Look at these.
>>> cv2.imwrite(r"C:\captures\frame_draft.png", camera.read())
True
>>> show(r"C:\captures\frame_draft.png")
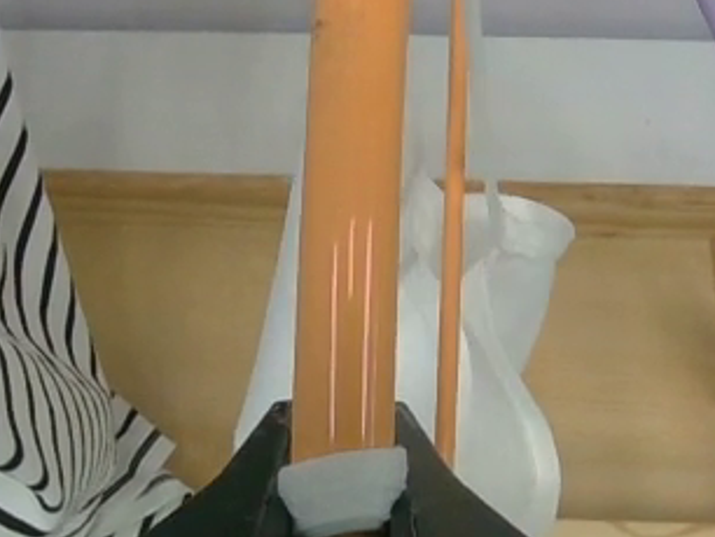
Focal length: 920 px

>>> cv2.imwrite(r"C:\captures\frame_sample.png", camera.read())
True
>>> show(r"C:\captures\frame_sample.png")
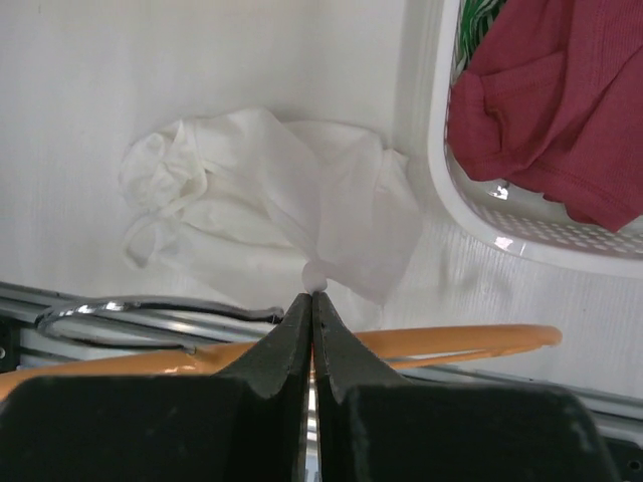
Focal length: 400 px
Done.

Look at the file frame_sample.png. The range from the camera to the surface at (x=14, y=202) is 403 mm.
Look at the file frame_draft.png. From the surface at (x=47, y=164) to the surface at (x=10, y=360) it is 422 mm.
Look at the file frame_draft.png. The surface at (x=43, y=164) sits 673 mm from the camera.
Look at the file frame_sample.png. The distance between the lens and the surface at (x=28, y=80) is 381 mm.
